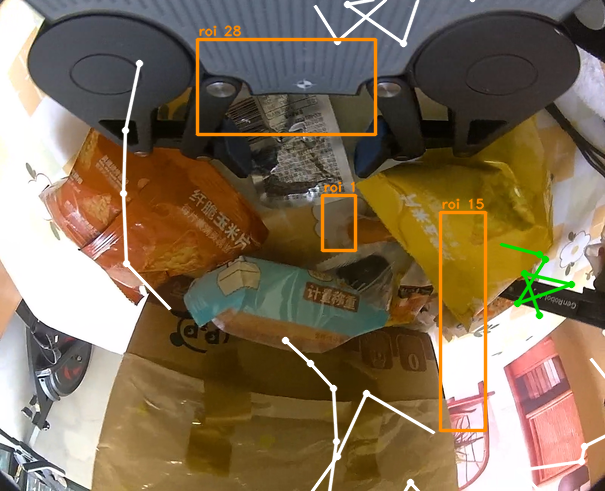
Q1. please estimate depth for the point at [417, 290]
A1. The distance between the lens and the point at [417, 290] is 22.6 cm.

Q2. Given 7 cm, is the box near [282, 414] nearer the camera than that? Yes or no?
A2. no

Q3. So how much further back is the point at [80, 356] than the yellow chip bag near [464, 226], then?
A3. The extra depth of the point at [80, 356] over the yellow chip bag near [464, 226] is 86.5 cm.

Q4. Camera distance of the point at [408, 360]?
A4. Looking through the camera, the point at [408, 360] is about 24.7 cm away.

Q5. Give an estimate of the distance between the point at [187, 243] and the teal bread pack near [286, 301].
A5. The direct distance between the point at [187, 243] and the teal bread pack near [286, 301] works out to 6.3 cm.

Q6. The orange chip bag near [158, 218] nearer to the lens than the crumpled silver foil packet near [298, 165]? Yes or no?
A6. yes

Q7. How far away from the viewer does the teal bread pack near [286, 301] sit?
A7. The distance from the camera to the teal bread pack near [286, 301] is 15.5 cm.

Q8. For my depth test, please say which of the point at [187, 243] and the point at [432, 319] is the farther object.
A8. Between the point at [432, 319] and the point at [187, 243], the one that lies farther from the camera is the point at [432, 319].

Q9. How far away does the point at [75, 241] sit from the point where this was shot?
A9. In this image, the depth of the point at [75, 241] is roughly 12.9 cm.

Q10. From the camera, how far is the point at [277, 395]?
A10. As far as I can tell, the point at [277, 395] is 17.5 cm from the camera.

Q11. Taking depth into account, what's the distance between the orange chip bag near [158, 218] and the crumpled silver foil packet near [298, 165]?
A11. The straight-line distance between the orange chip bag near [158, 218] and the crumpled silver foil packet near [298, 165] is 8.3 cm.

